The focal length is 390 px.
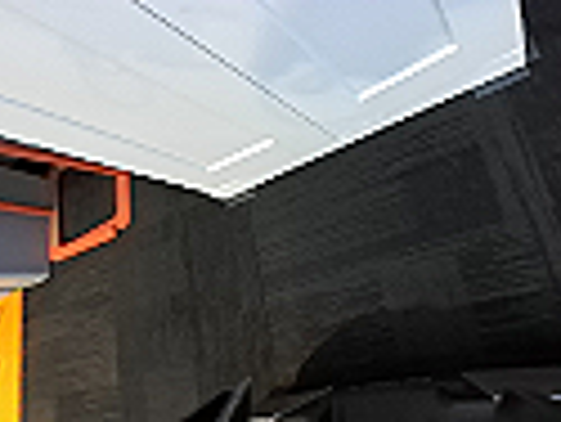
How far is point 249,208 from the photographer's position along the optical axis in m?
1.123

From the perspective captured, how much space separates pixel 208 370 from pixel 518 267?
0.827 meters

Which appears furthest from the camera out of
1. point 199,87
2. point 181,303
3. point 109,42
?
point 181,303

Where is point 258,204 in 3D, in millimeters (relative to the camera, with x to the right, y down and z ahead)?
(-61, -19, 1107)

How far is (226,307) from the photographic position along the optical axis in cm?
110.3

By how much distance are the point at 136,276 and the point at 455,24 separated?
1.175 meters

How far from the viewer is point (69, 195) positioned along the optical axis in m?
1.623

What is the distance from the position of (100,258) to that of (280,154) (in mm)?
887

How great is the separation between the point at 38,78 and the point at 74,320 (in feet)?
3.852

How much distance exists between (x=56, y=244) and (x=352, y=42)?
1.450m

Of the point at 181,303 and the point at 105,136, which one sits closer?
the point at 105,136

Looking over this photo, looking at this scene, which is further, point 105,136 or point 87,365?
point 87,365

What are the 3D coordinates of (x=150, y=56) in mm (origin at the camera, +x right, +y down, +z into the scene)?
(-183, -219, 569)

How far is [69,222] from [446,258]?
1409 mm

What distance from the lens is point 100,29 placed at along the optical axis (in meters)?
0.508

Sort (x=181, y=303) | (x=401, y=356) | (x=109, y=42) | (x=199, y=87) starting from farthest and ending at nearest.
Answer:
(x=181, y=303) → (x=401, y=356) → (x=199, y=87) → (x=109, y=42)

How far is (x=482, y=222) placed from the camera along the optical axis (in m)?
0.769

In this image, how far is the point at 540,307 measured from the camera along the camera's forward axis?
26.99 inches

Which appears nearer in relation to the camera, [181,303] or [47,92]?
[47,92]

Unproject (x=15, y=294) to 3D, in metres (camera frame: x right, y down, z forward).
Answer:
(-1.106, 0.349, 1.714)

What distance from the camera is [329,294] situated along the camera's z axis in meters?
0.933

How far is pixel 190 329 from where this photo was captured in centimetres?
116.3

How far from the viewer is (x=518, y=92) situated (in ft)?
2.536
